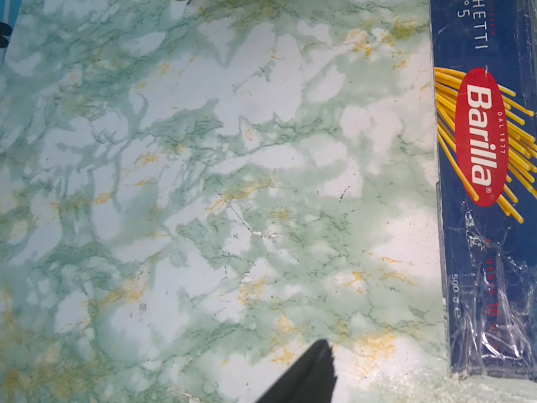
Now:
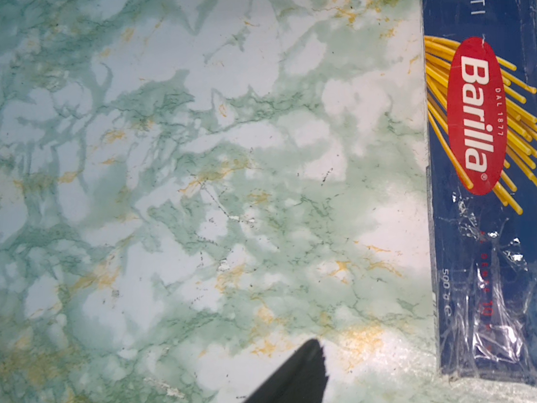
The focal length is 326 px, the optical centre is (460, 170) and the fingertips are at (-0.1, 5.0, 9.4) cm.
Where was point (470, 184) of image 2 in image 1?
[476, 197]
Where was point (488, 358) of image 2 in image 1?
[495, 356]
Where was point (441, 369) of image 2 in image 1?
[452, 368]
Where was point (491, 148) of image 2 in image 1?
[495, 165]
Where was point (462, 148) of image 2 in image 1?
[468, 165]
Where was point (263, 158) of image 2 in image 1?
[285, 177]
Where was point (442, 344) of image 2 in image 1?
[452, 344]
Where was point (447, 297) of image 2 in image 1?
[456, 300]
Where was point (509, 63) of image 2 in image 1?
[509, 90]
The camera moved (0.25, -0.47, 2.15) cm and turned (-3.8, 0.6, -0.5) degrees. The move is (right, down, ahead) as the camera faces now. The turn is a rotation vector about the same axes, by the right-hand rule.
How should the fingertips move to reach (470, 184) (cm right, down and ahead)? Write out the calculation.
In image 1: (476, 197)
Lens distortion: small
Without the rotation = (476, 197) rotated by (3.8, -0.6, 0.5) degrees = (472, 175)
Disparity in y = 175 − 184 = -9 px, too small to triangulate
Depth by eye ≈ 17.1 cm
Right of the camera = (x − centre x) × depth / focal length = (470 − 460) × 17.1 / 326 = 0.5 cm
Down from the camera = (y − centre y) × depth / focal length = (184 − 170) × 17.1 / 326 = 0.7 cm
From the fingertips = (right, down, depth) − fingertips = (0.5, 0.7, 17.1) − (-0.1, 5.0, 9.4) = (0.6, -4.3, 7.7) cm
Would the fingertips close on that exact spot? no
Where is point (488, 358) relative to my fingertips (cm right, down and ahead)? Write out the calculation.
In image 1: (495, 356)
Lens distortion: small
Without the rotation = (495, 356) rotated by (3.8, -0.6, 0.5) degrees = (489, 328)
Disparity in y = 328 − 358 = -30 px
Pixels from centre = 328 − 170 = 158 px
Depth = (focal length × move down − pixels from centre × move ahead) / disparity = (326 × (-0.47) − 158 × 2.15) / (-30) = (-153.22 − 339.7) / (-30) = -492.92 / (-30) = 16.4 cm
Right of the camera ≈ 1.4 cm
Down from the camera ≈ 8.9 cm
From the fingertips = (right, down, depth) − fingertips = (1.4, 8.9, 16.4) − (-0.1, 5.0, 9.4) = (1.5, 3.9, 7.0) cm
Would the fingertips close on that exact spot? no
